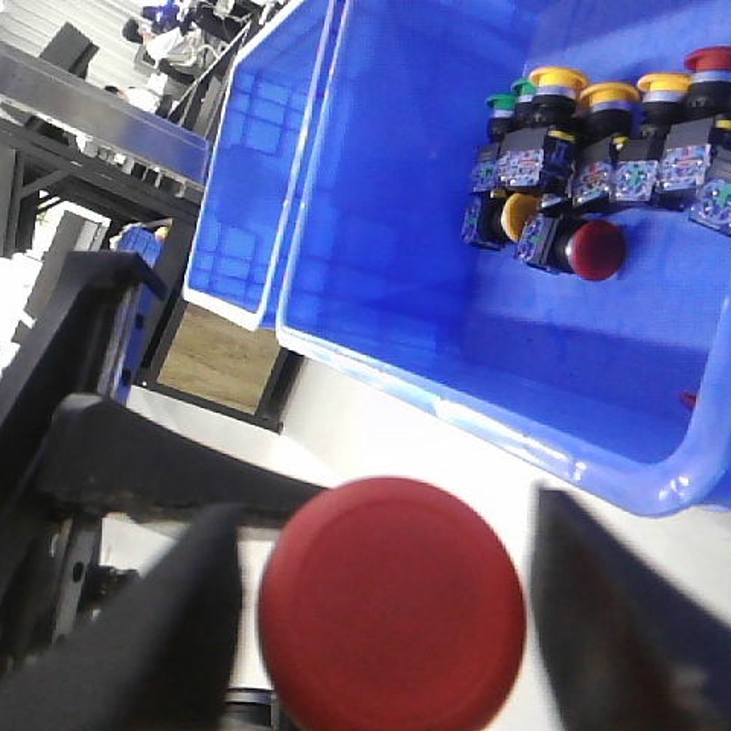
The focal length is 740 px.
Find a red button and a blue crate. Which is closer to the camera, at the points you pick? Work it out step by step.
Red button: at (393, 625), depth ≈ 9.2 cm
Blue crate: at (565, 369), depth ≈ 50.8 cm
Comparison: 9.2 < 50.8
Closer to the camera: red button
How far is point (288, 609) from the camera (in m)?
0.091
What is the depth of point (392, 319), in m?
0.614
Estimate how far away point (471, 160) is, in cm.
63.0
